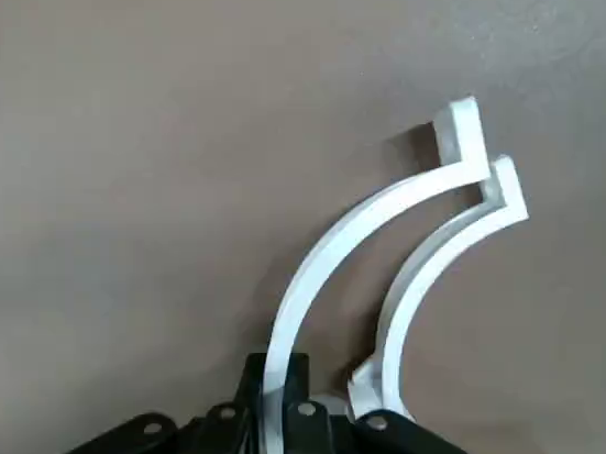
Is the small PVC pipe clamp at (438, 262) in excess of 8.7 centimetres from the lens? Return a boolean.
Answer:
true
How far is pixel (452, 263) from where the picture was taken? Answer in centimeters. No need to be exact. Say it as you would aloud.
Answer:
sixteen centimetres
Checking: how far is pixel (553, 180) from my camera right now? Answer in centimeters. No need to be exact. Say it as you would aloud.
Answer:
sixteen centimetres
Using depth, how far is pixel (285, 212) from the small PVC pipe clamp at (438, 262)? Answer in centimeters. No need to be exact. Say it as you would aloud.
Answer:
six centimetres
